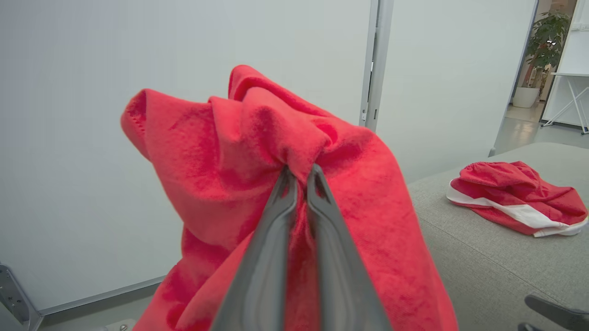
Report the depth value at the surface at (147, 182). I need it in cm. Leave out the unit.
52.2
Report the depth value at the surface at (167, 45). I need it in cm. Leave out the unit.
44.8
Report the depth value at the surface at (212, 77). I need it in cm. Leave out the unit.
51.0
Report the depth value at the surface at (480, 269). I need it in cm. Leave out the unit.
37.5
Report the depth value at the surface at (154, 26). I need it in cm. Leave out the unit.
42.7
